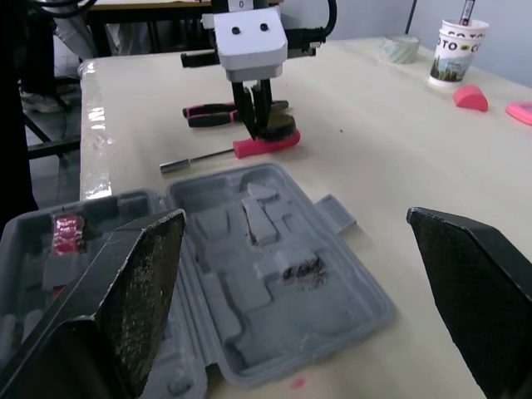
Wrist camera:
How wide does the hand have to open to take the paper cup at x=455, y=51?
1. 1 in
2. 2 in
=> 2
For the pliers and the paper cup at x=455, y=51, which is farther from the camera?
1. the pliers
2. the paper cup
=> 2
